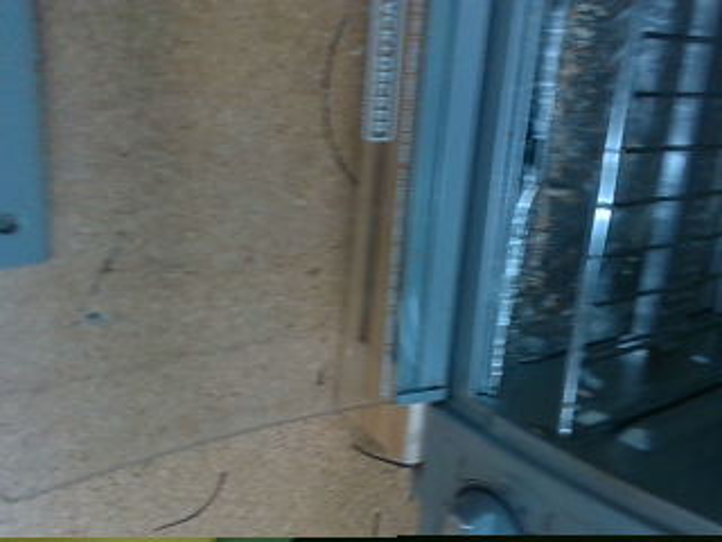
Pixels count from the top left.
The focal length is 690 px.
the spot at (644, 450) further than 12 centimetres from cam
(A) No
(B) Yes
B
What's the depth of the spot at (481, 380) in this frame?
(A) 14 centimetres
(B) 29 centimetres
B
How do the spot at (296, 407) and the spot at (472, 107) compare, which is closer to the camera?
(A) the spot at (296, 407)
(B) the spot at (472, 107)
B
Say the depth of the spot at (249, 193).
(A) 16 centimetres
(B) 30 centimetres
B
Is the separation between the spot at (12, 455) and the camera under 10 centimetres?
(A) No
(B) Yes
A
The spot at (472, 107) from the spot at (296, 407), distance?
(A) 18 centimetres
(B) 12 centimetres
A
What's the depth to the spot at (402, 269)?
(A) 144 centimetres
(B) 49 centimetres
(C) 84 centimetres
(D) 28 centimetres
D
